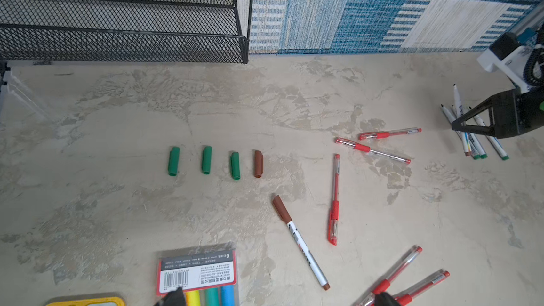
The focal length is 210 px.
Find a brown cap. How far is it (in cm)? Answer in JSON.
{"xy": [278, 204], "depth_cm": 32.3}
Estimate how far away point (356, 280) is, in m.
0.31
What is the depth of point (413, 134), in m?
0.44
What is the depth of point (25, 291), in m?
0.24
